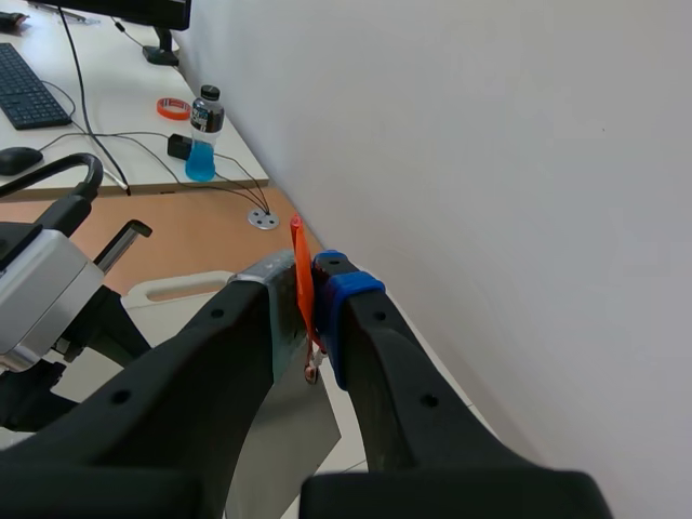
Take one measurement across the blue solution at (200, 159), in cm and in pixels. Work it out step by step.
Physical span ≈ 9.2 cm
Edge pixels: (200, 141), (200, 181)
Span in the image = 181 - 141 = 40 px
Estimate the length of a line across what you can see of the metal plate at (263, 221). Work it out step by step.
Physical span ≈ 7.1 cm
Edge pixels: (250, 212), (277, 226)
Span in the image = sqrt((277 - 250)^2 + (226 - 212)^2) = 30 px
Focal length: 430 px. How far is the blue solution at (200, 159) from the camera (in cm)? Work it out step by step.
Depth = focal length * physical span / span in the image = 430 * 9.2 / 40 = 98.9 cm
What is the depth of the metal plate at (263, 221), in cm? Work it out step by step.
Depth = focal length * physical span / span in the image = 430 * 7.1 / 30 = 101.8 cm
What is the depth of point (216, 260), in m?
0.850
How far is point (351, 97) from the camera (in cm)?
83.2
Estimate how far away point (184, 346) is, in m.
0.076
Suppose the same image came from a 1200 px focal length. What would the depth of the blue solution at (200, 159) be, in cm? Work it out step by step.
Depth = focal length * physical span / span in the image = 1200 * 9.2 / 40 = 276.0 cm
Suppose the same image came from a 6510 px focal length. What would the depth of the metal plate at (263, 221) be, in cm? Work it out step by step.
Depth = focal length * physical span / span in the image = 6510 * 7.1 / 30 = 1540.7 cm
